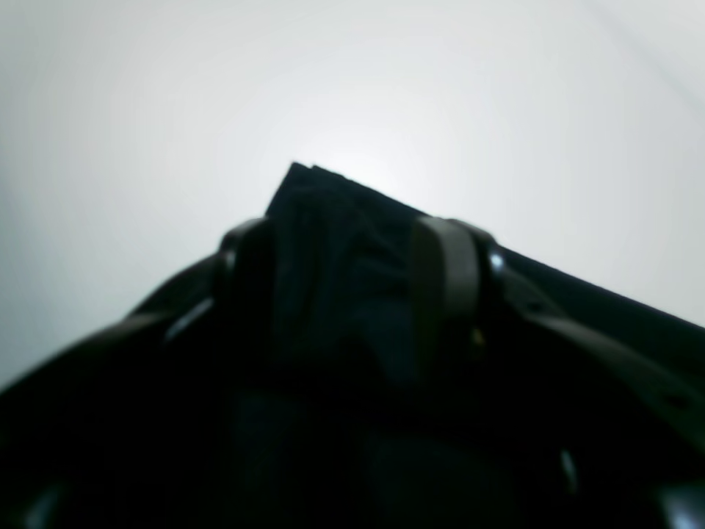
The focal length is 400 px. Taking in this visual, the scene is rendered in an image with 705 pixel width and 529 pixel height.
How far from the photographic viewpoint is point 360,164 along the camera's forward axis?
0.217 meters

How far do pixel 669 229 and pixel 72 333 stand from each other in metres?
0.313

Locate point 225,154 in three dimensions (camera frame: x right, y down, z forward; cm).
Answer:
(-6.6, -5.7, 20.7)

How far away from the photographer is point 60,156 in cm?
19.4

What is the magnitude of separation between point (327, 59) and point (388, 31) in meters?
0.048

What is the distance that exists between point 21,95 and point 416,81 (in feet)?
0.708

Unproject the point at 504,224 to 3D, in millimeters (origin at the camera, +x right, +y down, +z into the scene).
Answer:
(82, -21, 216)

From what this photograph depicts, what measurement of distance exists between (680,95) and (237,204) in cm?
30.4

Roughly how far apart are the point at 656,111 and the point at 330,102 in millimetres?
216

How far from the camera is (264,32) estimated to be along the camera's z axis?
242 mm

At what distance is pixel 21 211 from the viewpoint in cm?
18.2

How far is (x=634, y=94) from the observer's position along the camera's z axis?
26.8 cm

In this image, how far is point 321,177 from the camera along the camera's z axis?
0.203 metres

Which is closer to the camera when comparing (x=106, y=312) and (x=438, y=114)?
(x=106, y=312)

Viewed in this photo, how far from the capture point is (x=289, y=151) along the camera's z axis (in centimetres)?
21.3

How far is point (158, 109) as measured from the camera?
211 mm

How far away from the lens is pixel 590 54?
27.6 cm

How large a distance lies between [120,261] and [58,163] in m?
0.063

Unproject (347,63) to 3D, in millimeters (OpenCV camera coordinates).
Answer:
(-3, -121, 242)
